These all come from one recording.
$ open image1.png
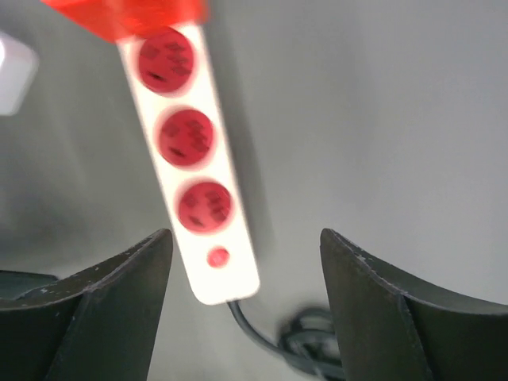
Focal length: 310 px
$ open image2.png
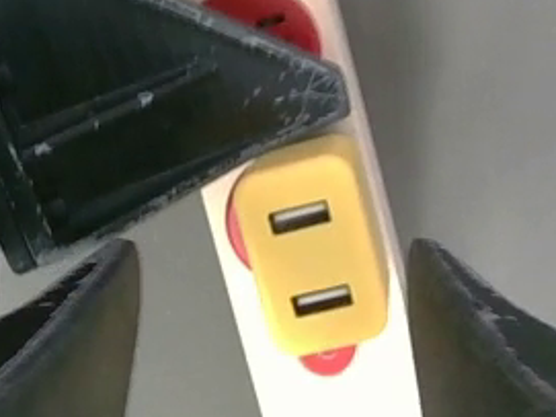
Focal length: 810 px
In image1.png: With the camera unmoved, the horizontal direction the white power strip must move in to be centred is right.
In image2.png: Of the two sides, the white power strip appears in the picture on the right.
